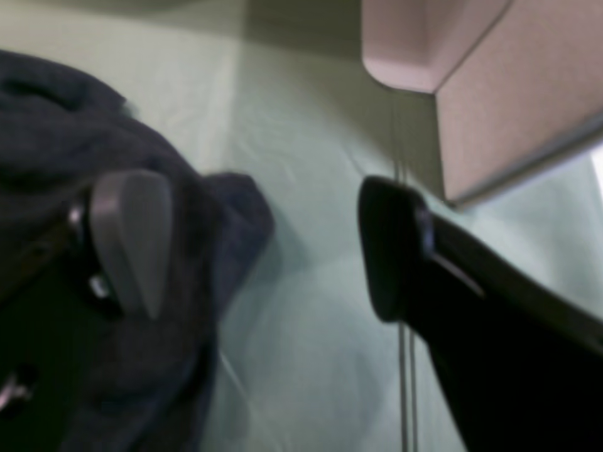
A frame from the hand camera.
viewer distance to the spot at pixel (x=306, y=266) (centimeters) ... 23.3
camera-to-spot at pixel (x=189, y=38) distance (centimeters) ... 26.7
the spot at pixel (x=292, y=191) range from camera (centimeters) ... 24.8
the spot at pixel (x=286, y=154) range from camera (centimeters) ... 25.7
the spot at pixel (x=474, y=167) distance to camera (centimeters) ... 24.8
